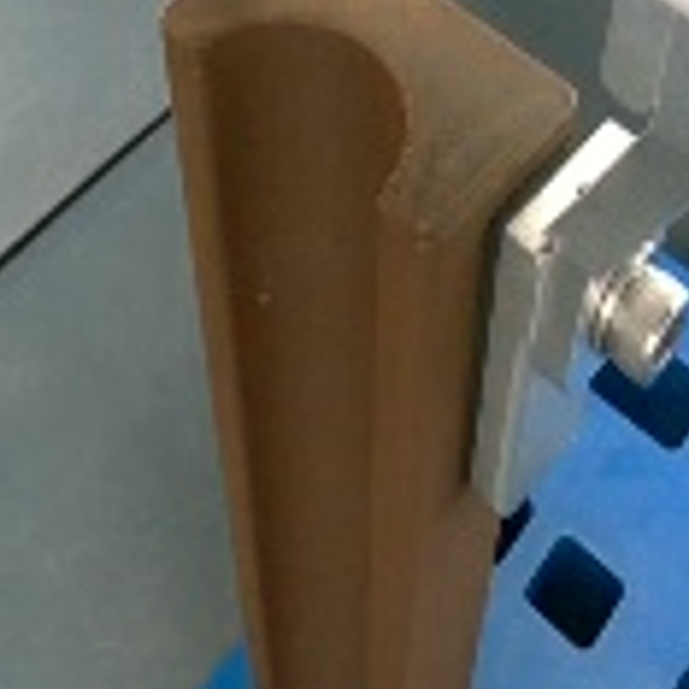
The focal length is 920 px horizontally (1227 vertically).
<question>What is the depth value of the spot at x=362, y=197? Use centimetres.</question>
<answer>14 cm</answer>
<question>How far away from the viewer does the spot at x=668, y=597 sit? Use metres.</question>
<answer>0.27 m</answer>
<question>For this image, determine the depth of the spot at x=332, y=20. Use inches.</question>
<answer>5 in</answer>
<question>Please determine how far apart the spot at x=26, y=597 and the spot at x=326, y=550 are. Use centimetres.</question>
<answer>18 cm</answer>
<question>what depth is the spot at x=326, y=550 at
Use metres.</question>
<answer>0.19 m</answer>
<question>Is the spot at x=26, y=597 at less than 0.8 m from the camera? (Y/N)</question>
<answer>Y</answer>
